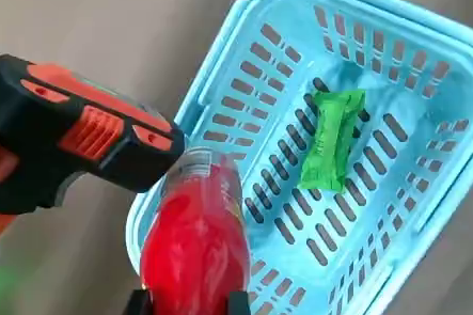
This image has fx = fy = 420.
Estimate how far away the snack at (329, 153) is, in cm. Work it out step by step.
Actual size ≈ 11.1 cm
Endpoints: (323, 188), (340, 93)
Apparent size = sqrt((340 - 323)^2 + (188 - 93)^2) = 97 px
Distance = focal length * actual size / apparent size = 420 * 11.1 / 97 = 48.1 cm
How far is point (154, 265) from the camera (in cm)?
15.6
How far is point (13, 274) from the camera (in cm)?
72.4
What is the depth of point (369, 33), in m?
0.355
